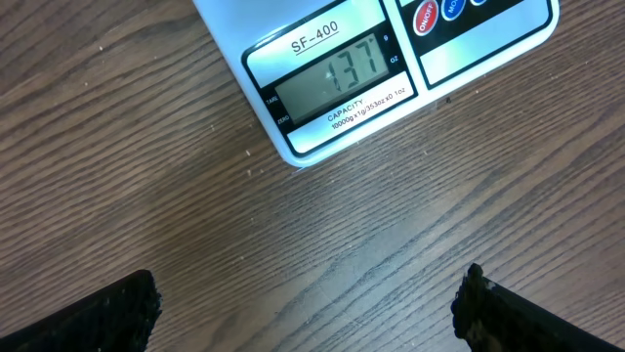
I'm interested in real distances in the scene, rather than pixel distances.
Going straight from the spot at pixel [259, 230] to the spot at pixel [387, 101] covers 99 mm.
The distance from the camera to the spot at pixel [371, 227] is 187 mm.
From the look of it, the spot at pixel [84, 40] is 153 mm from the camera.
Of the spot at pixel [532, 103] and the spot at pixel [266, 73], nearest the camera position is the spot at pixel [266, 73].
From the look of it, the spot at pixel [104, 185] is 170 mm from the camera.
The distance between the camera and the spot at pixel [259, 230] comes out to 182 mm.
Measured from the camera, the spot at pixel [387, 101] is 155 mm away.
